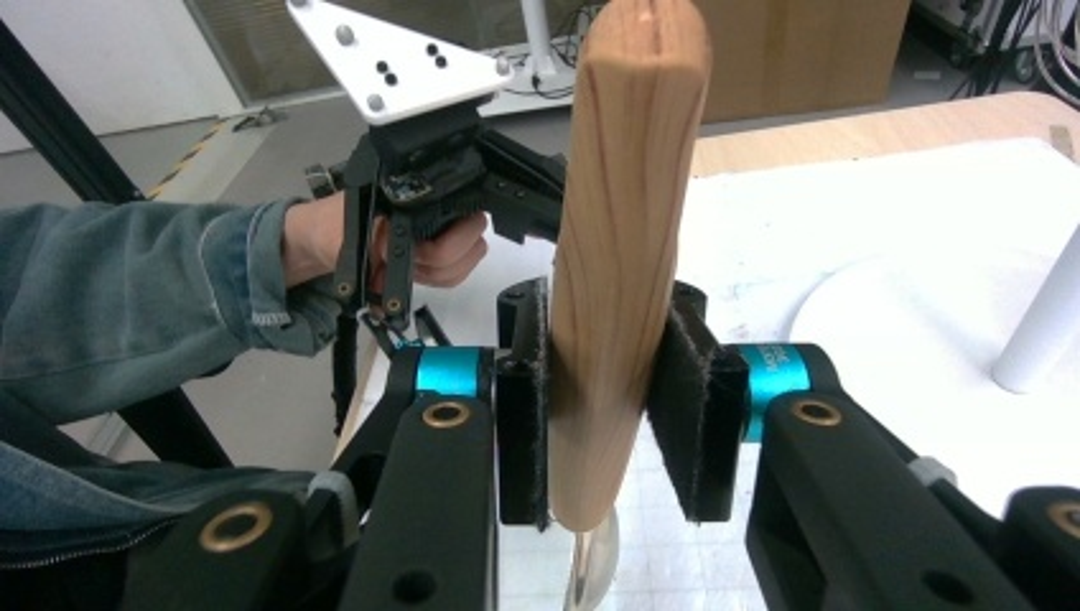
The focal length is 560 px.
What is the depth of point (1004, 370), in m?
0.266
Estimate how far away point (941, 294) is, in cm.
32.0
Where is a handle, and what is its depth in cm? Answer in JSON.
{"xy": [645, 54], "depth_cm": 6.5}
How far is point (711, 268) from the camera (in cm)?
38.5
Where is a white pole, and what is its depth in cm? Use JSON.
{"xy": [1048, 329], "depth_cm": 24.0}
